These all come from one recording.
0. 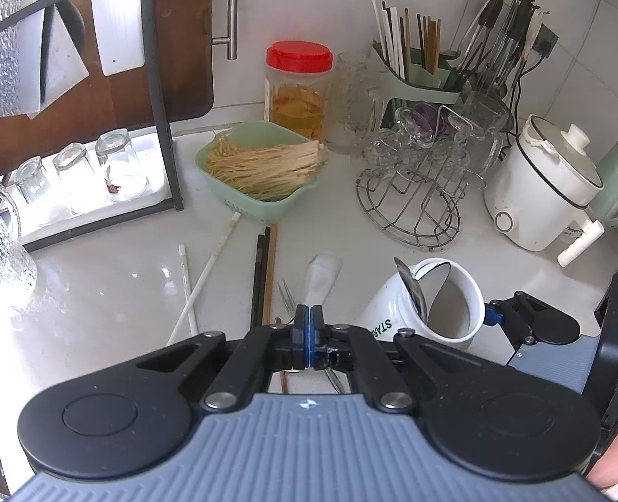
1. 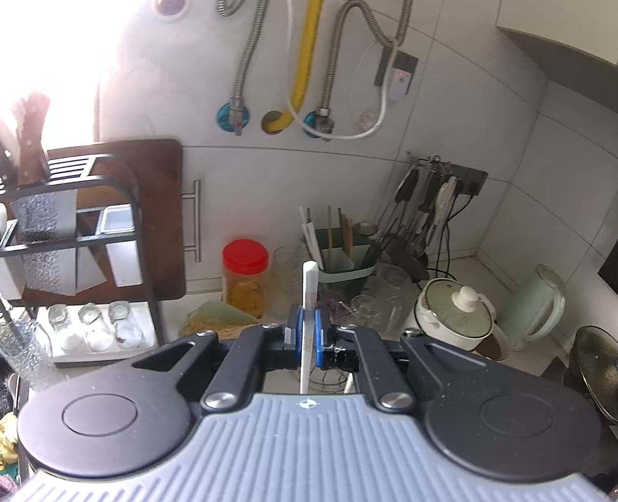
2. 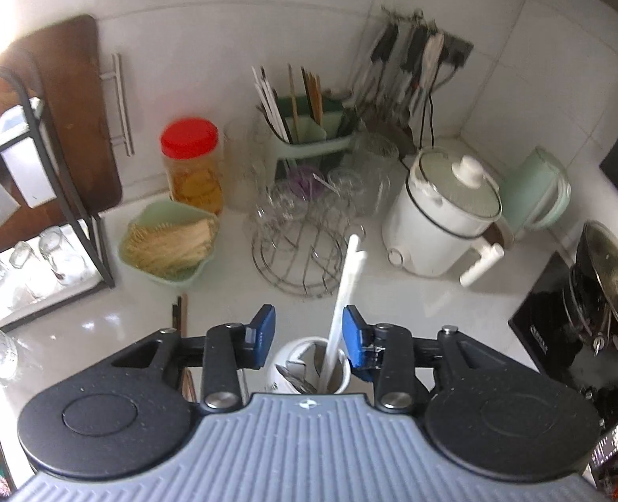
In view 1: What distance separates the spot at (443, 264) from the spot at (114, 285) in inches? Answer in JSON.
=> {"estimate_in": 40.0}
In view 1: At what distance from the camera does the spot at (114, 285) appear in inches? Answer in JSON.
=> {"estimate_in": 18.8}
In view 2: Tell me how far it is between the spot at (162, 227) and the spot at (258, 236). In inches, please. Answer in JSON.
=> {"estimate_in": 6.7}
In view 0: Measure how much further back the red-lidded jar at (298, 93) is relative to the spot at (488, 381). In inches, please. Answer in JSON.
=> {"estimate_in": 11.9}
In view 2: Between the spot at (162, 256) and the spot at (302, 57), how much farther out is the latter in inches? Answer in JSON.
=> {"estimate_in": 2.5}
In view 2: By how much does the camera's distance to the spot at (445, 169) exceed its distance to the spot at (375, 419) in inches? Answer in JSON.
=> {"estimate_in": 15.5}
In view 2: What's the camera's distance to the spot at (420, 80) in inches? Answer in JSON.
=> {"estimate_in": 19.1}
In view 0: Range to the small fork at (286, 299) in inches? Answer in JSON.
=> {"estimate_in": 12.5}
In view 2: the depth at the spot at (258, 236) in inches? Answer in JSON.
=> {"estimate_in": 20.7}
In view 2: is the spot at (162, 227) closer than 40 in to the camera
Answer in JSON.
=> {"estimate": true}
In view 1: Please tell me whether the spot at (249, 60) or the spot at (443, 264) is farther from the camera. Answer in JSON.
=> {"estimate": "spot at (443, 264)"}
